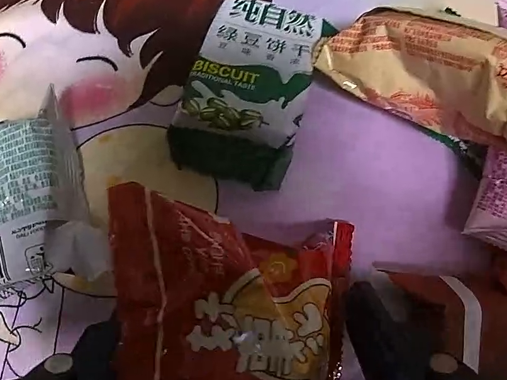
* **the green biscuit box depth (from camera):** 0.124m
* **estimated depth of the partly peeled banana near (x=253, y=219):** not found
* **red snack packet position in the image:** (x=224, y=324)
